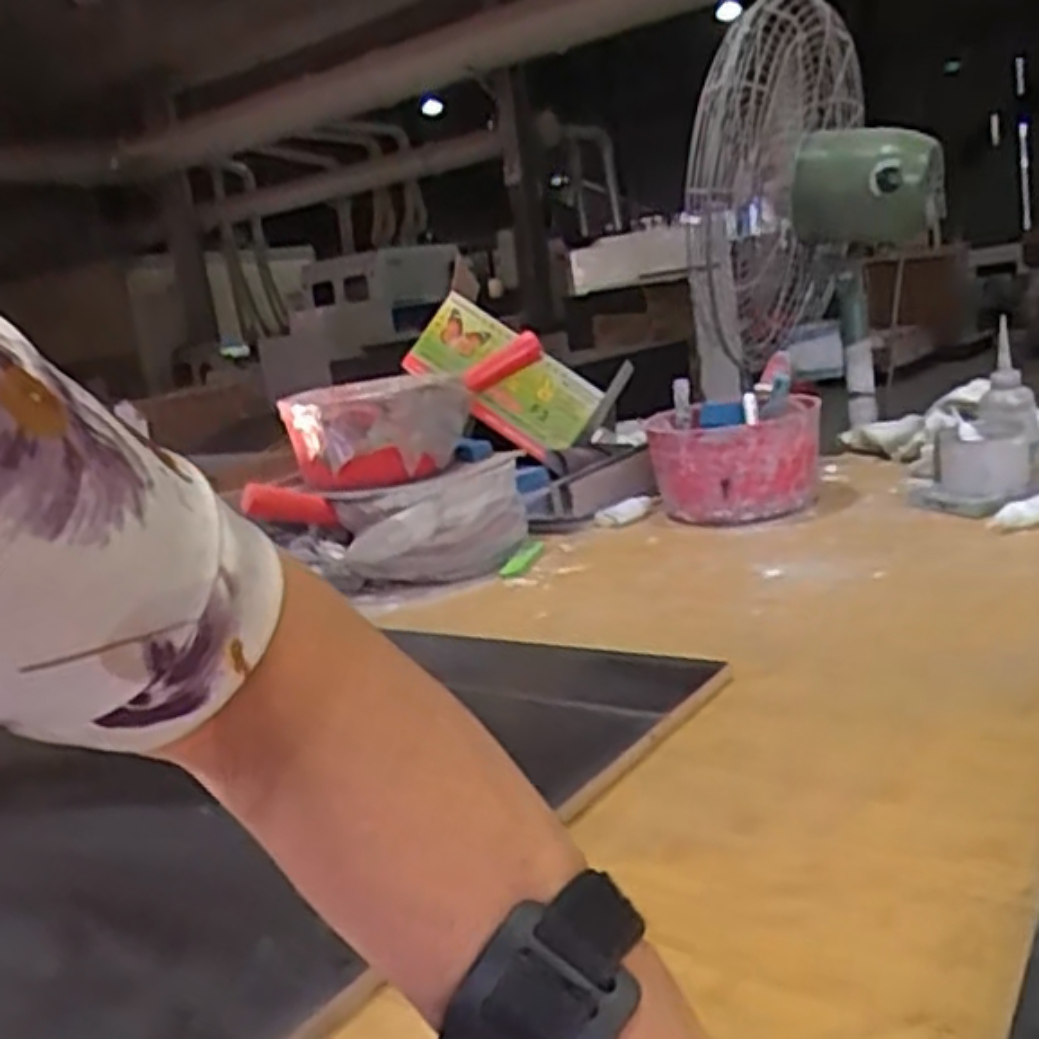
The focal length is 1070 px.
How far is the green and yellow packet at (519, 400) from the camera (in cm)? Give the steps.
Endpoints: (425, 327), (581, 431)
True size ≈ 22.8 cm
Size in the image = sqrt((581 - 425)^2 + (431 - 327)^2) = 187 px
Distance = focal length * true size / size in the image = 1070 * 22.8 / 187 = 130.5 cm
